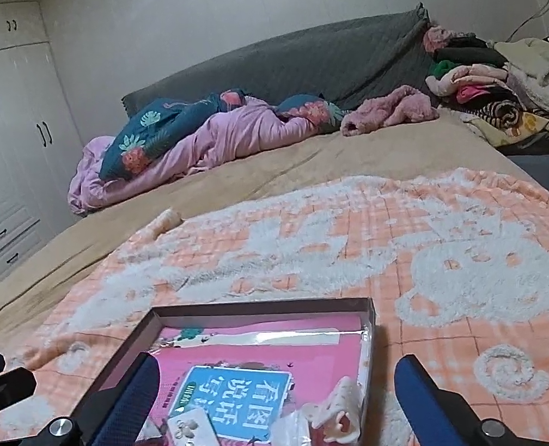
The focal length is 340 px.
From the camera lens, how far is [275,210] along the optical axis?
0.764 meters

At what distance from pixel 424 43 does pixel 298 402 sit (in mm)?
2032

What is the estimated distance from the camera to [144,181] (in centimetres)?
158.0

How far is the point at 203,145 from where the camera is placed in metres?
1.565

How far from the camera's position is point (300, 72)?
1922 mm

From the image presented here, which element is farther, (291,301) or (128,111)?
(128,111)

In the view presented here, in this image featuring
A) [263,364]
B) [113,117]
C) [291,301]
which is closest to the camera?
[263,364]

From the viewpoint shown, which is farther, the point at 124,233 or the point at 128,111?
the point at 128,111

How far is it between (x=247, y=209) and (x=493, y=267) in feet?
1.927

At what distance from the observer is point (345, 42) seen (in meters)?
1.807

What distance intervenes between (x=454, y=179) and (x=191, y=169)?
1252mm

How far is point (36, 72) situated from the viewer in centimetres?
220.3

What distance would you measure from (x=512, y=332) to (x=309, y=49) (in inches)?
79.08

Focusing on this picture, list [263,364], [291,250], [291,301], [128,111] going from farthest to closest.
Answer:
[128,111]
[291,250]
[291,301]
[263,364]

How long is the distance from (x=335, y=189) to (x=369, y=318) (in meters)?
0.479

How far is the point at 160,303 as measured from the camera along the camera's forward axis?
52.2 centimetres

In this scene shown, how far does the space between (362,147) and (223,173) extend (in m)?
0.577

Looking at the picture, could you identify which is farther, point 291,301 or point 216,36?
point 216,36

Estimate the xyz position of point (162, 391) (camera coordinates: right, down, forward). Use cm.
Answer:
(-13.1, 19.0, 33.3)

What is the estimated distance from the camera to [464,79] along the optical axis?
1.264m

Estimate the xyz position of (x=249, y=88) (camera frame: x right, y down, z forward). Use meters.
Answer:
(-0.160, -0.866, 2.018)

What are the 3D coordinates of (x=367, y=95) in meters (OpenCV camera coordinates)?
(0.548, -0.775, 1.847)

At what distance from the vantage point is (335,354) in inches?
12.77
